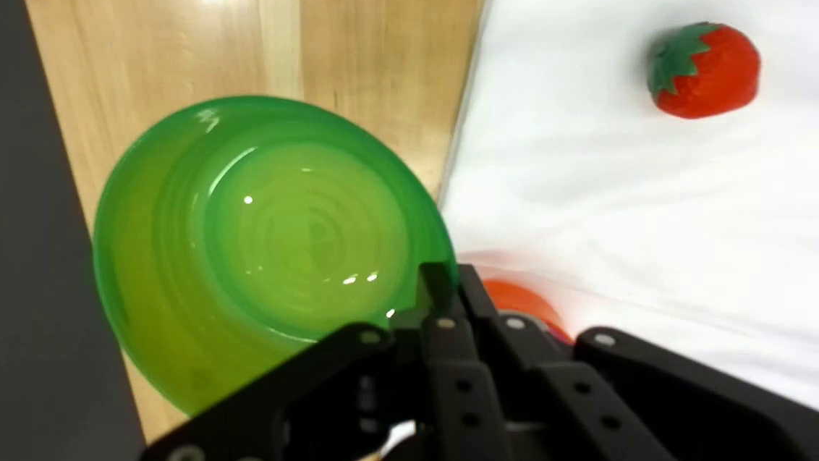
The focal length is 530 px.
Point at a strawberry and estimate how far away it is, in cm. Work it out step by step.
Location: (705, 69)
Endpoints: (704, 22), (704, 116)
Size in pixels = 116 - 22 = 94 px
Actual size ≈ 4.4 cm
Depth = focal length × actual size / size in pixels = 530 × 4.4 / 94 = 24.8 cm
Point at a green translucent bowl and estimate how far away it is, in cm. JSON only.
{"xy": [270, 227], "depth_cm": 21.1}
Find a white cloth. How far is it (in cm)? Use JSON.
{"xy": [640, 209], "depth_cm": 32.3}
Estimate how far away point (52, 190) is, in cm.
170.3
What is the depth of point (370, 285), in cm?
21.1
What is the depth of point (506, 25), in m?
0.296
